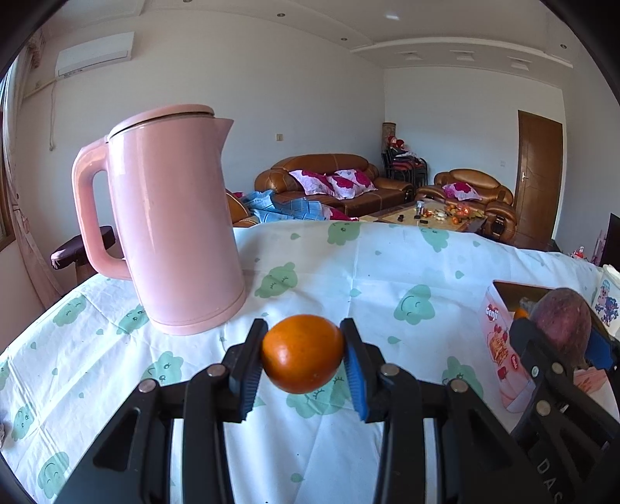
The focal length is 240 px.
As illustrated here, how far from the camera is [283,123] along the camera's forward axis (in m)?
2.54

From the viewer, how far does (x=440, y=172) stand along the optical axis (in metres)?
3.31

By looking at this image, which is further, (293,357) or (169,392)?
(293,357)

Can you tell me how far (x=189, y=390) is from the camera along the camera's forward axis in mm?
62

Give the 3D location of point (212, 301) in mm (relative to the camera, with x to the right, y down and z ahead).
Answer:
(-96, 39, 237)

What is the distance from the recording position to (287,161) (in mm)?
2599

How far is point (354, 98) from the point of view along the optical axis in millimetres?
3135

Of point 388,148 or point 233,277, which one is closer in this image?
point 233,277

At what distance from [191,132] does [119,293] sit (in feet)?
0.84

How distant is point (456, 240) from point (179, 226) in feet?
1.13

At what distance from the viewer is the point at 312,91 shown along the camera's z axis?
2.62 m

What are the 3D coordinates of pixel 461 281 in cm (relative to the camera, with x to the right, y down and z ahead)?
(21.3, 2.1, 26.7)

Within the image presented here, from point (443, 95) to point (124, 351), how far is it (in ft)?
15.81

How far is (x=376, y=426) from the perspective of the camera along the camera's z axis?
13.8 cm

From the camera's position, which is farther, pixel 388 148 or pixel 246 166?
pixel 388 148

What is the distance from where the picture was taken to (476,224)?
1.61m

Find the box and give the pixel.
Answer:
(500, 349)

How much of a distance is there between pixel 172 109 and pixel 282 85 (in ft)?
9.90

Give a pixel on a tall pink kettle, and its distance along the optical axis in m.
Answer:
(171, 248), 0.203 m

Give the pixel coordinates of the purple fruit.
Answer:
(562,322)
